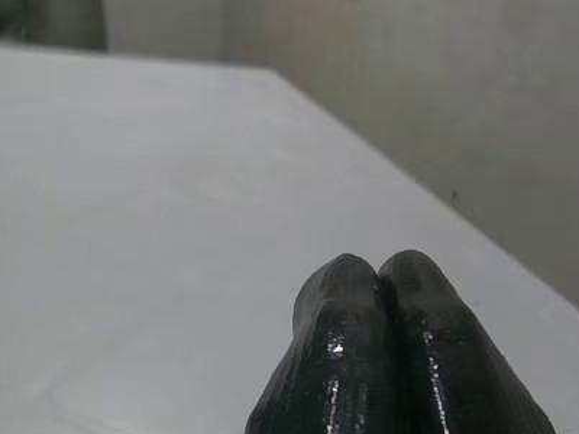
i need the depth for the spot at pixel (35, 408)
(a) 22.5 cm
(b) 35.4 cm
a
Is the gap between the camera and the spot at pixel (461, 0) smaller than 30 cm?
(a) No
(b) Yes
a
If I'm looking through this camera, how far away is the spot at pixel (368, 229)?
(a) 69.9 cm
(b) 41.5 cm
b
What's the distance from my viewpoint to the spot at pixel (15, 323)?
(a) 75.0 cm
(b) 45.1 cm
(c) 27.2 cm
c
